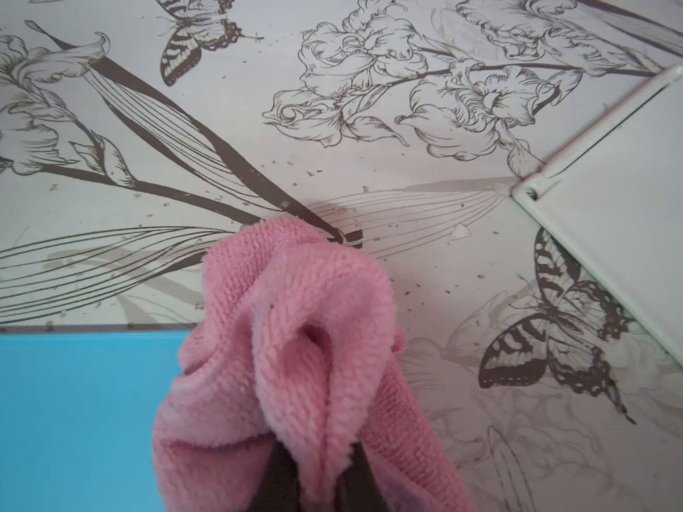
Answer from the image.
In camera coordinates, the point at x=532, y=470 has a depth of 4.9 in.
Measured from the camera, the point at x=654, y=340 is 5.9 in away.
A string stretched from the point at x=598, y=221 to the point at x=624, y=158 would measure 1.9 in.
In this image, the depth of the point at x=228, y=144 is roughly 6.1 in.
The depth of the point at x=548, y=270 is 6.1 in.
Seen from the camera, the point at x=624, y=158 lies at a depth of 7.1 in.
The point at x=167, y=206 sits 5.5 in from the camera.
